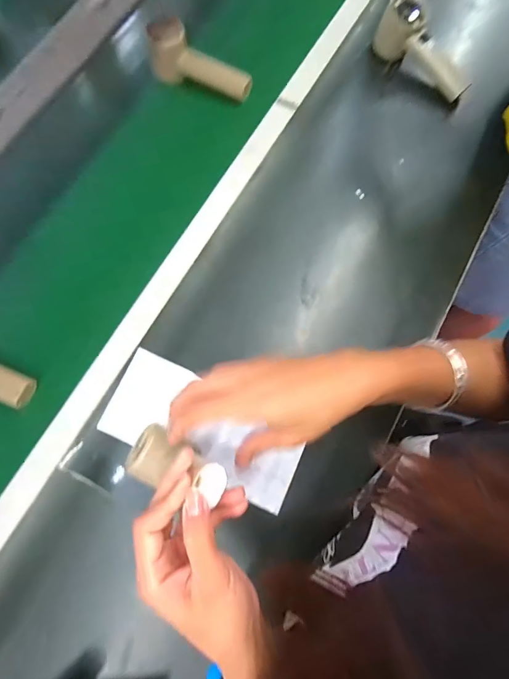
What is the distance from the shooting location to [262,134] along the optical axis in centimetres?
50.4

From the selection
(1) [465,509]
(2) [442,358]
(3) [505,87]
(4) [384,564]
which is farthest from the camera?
(3) [505,87]

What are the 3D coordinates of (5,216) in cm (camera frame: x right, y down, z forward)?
(-34.1, -16.8, 49.6)

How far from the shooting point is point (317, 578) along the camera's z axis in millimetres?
259

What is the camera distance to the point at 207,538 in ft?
0.774

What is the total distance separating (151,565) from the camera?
234 mm

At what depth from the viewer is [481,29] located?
599mm

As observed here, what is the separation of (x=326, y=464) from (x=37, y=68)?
720 millimetres

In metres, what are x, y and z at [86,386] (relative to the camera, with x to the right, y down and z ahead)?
(-0.195, 0.055, 0.420)

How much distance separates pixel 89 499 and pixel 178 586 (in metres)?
0.215

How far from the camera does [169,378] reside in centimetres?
42.4

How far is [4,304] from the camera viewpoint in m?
0.483

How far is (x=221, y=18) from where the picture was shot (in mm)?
788

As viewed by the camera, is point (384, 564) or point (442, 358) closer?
point (384, 564)

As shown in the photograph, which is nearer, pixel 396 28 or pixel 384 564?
pixel 384 564

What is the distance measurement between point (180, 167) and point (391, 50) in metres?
0.350

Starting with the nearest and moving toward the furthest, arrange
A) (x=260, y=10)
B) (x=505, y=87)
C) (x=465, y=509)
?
1. (x=465, y=509)
2. (x=505, y=87)
3. (x=260, y=10)

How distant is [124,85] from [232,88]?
14.4cm

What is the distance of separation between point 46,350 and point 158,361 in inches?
7.19

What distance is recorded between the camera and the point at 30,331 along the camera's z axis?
0.487 meters

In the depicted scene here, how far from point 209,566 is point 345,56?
2.195 ft

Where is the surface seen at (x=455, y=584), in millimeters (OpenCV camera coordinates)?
(112, 136, 201)

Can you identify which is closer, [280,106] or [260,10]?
[280,106]
